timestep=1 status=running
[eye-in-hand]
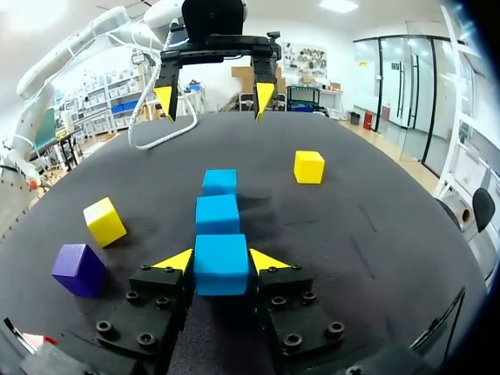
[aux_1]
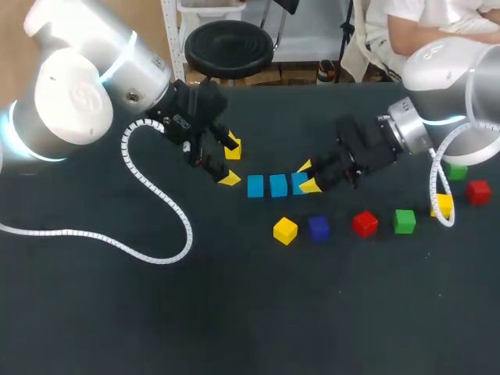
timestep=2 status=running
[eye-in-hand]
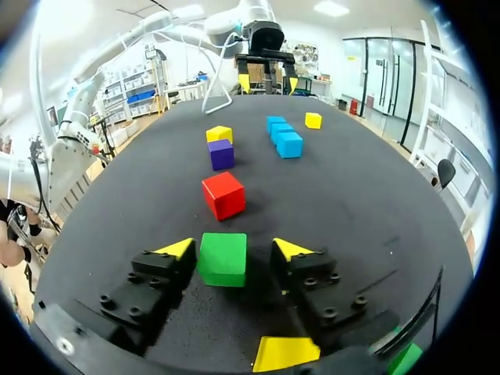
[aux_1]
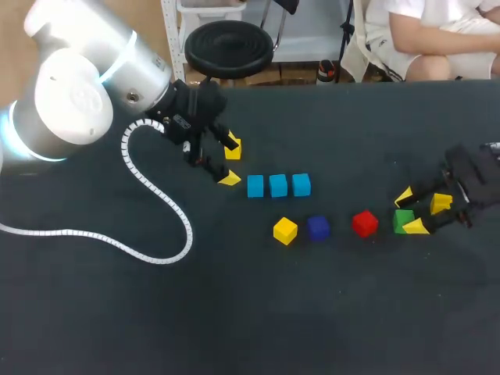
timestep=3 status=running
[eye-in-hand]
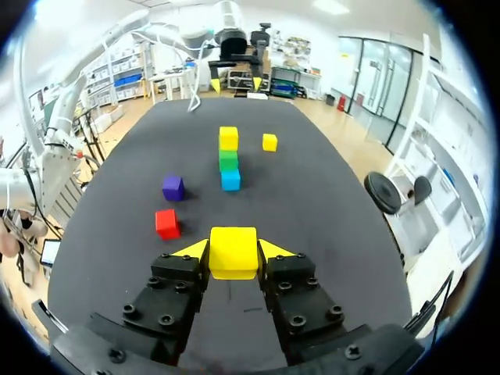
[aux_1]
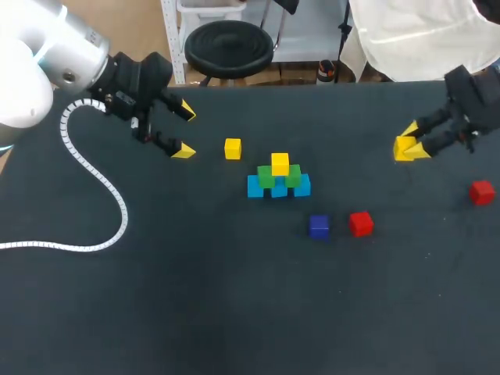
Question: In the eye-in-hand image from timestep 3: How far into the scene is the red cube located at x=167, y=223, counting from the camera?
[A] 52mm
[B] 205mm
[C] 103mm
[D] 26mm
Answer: [B]

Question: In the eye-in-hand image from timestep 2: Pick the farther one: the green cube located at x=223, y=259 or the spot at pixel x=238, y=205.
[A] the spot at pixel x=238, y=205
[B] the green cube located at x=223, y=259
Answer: [A]

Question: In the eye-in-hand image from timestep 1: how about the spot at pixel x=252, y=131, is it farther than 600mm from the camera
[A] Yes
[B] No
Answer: [B]

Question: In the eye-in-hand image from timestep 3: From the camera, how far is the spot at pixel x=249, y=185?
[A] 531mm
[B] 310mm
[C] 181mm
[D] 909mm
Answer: [B]

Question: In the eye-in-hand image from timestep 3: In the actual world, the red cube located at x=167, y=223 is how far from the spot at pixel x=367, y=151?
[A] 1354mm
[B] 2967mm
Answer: [B]

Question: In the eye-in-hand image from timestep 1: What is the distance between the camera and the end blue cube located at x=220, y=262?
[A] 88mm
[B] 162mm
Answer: [A]

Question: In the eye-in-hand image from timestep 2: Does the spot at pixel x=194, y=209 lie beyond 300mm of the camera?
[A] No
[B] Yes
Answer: [A]

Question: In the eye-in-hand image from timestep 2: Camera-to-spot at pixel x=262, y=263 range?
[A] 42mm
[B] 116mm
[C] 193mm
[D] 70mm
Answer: [B]

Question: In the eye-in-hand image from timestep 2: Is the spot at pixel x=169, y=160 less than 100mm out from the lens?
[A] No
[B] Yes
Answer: [A]

